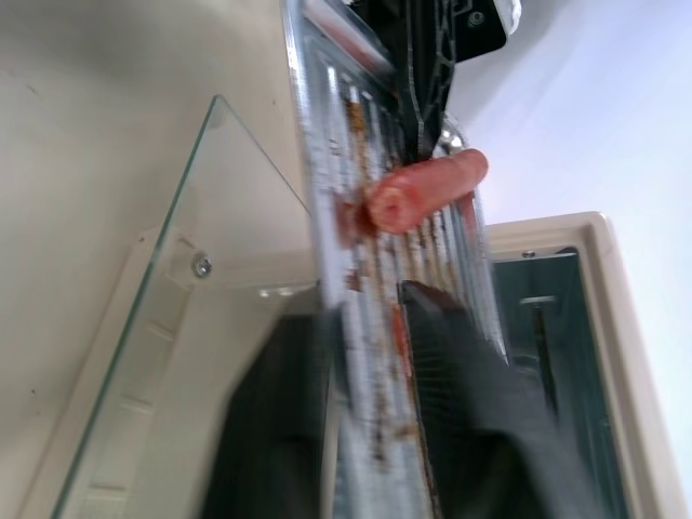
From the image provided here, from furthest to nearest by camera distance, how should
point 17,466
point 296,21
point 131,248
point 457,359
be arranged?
point 131,248
point 17,466
point 296,21
point 457,359

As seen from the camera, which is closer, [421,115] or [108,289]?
[421,115]

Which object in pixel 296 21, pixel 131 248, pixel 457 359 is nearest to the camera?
pixel 457 359

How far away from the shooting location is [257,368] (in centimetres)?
7.4

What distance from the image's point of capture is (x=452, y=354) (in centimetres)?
7.1

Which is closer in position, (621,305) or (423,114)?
(423,114)

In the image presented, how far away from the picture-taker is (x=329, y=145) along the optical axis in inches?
4.12

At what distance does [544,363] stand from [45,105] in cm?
26.7

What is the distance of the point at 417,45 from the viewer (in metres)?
0.13

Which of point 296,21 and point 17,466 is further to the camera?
point 17,466

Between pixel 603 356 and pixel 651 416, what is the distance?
3.0cm

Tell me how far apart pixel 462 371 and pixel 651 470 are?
159mm

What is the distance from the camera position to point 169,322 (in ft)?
0.72

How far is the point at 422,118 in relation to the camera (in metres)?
0.13

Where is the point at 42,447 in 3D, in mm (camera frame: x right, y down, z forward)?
(-109, 69, 156)

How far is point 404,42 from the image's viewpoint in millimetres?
129

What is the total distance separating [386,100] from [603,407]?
168 mm

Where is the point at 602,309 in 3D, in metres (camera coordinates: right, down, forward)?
(0.125, 0.023, 0.201)

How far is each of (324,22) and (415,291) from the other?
0.242 ft

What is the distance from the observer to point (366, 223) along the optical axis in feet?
0.36

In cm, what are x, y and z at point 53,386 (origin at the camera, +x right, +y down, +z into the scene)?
(-11.0, 4.9, 16.3)

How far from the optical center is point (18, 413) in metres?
0.15

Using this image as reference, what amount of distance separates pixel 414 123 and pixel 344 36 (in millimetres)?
33
